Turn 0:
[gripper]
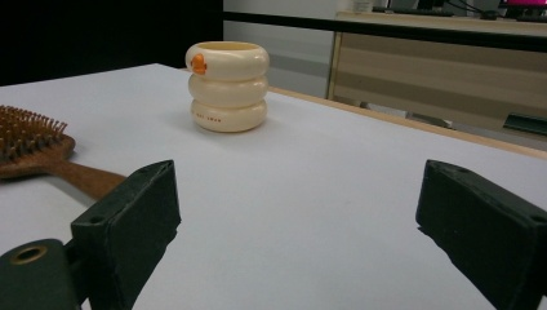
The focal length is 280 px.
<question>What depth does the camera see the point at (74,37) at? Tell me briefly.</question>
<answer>About 122.8 centimeters from the camera.</answer>
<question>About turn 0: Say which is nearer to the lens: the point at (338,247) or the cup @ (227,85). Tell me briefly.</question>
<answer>The point at (338,247), it seems.</answer>
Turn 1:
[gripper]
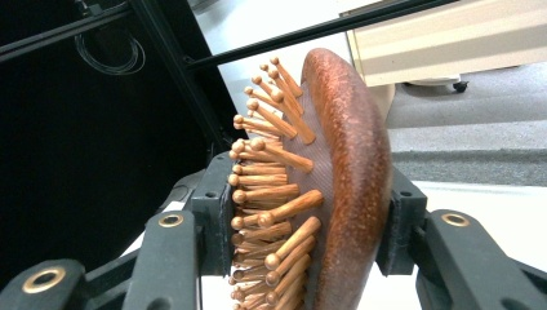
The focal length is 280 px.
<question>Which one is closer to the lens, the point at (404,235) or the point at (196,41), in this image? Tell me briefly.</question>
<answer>the point at (404,235)</answer>
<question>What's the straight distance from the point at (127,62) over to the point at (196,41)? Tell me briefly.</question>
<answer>Roughly 33.4 centimeters in a straight line.</answer>
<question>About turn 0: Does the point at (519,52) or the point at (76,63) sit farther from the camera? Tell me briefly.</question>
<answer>Looks like the point at (76,63).</answer>
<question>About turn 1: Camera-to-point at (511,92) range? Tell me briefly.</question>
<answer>About 137.5 centimeters.</answer>
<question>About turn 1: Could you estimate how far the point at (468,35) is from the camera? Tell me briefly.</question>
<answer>That's 100.9 centimeters.</answer>
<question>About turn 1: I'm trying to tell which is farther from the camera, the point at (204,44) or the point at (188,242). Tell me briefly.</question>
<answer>My answer is the point at (204,44).</answer>
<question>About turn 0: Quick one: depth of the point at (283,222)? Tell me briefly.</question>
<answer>It's roughly 21.5 centimeters from the lens.</answer>
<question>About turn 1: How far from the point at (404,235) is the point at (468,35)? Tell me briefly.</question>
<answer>My estimate is 123.1 centimeters.</answer>
